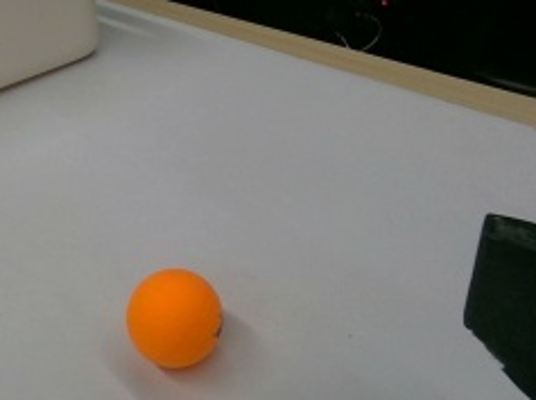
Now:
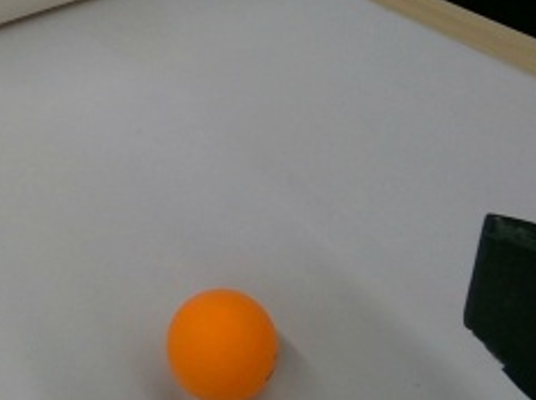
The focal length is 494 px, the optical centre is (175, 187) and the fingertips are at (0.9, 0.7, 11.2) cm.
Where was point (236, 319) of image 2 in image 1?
[185, 288]
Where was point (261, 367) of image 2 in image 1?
[209, 323]
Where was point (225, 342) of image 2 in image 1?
[176, 307]
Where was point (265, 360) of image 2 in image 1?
[213, 319]
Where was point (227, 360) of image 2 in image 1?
[178, 319]
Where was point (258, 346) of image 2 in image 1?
[206, 308]
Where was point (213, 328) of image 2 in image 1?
[165, 297]
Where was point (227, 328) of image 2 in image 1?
[177, 296]
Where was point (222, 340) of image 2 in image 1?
[174, 305]
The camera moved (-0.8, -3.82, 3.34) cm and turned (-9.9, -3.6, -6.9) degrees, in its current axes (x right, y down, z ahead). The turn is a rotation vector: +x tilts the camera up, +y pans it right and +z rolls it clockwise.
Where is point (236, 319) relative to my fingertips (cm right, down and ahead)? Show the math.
In image 1: (185, 288)
Lens distortion: small
With the camera's turn undone = (185, 288) rotated by (9.9, 3.6, 6.9) degrees = (209, 204)
Disparity in y = 204 - 319 = -115 px
Pixels from centre = 204 - 187 = 17 px
Depth = (focal length * move down - pixels from centre * move ahead) / disparity = (494 * (-3.82) - 17 * 3.34) / (-115) = (-1887.08 - 56.78) / (-115) = -1943.86 / (-115) = 16.9 cm
Right of the camera = (x - centre x) * depth / focal length = (236 - 175) * 16.9 / 494 = 2.1 cm
Down from the camera = (y - centre y) * depth / focal length = (319 - 187) * 16.9 / 494 = 4.5 cm
From the fingertips = (right, down, depth) - fingertips = (2.1, 4.5, 16.9) - (0.9, 0.7, 11.2) = (1.2, 3.8, 5.7) cm
Would the fingertips close on that exact spot? no
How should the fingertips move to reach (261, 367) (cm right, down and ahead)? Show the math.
In image 1: (209, 323)
Lens distortion: small
With the camera's turn undone = (209, 323) rotated by (9.9, 3.6, 6.9) degrees = (228, 240)
Disparity in y = 240 - 367 = -127 px
Pixels from centre = 240 - 187 = 53 px
Depth = (focal length * move down - pixels from centre * move ahead) / disparity = (494 * (-3.82) - 53 * 3.34) / (-127) = (-1887.08 - 177.02) / (-127) = -2064.1 / (-127) = 16.3 cm
Right of the camera = (x - centre x) * depth / focal length = (261 - 175) * 16.3 / 494 = 2.8 cm
Down from the camera = (y - centre y) * depth / focal length = (367 - 187) * 16.3 / 494 = 5.9 cm
From the fingertips = (right, down, depth) - fingertips = (2.8, 5.9, 16.3) - (0.9, 0.7, 11.2) = (1.9, 5.2, 5.1) cm
Would the fingertips close on that exact spot? no
